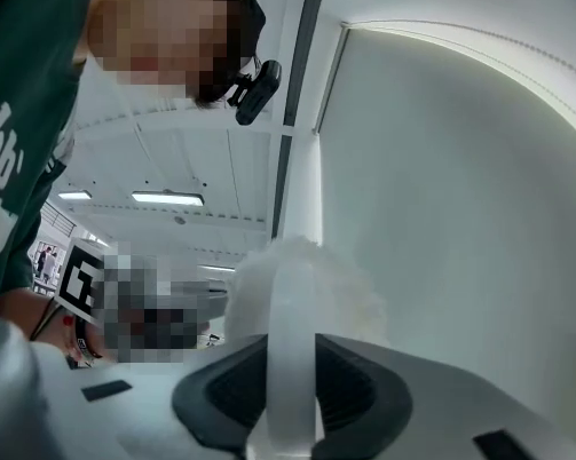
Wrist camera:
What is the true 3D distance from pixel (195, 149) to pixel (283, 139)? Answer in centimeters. 107.3 centimeters.
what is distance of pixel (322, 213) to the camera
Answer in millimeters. 826 millimeters.
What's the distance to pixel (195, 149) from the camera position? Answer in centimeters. 185.8 centimeters.
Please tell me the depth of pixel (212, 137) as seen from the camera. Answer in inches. 68.5 inches.
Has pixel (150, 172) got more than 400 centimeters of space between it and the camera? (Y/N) N.
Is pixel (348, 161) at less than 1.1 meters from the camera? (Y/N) Y.
